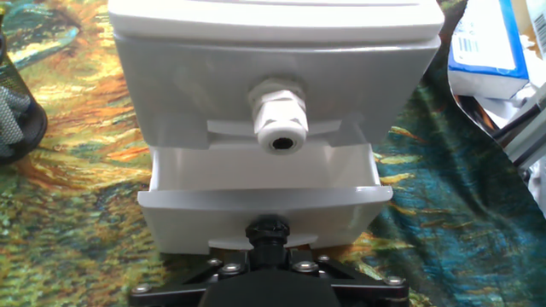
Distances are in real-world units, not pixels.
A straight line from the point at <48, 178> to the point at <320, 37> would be 11 inches long.
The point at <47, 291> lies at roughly 11 inches from the camera.
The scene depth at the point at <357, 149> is 11 inches.
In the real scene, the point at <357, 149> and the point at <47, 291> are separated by 10 inches, point to point.
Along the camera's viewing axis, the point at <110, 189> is 13 inches out.
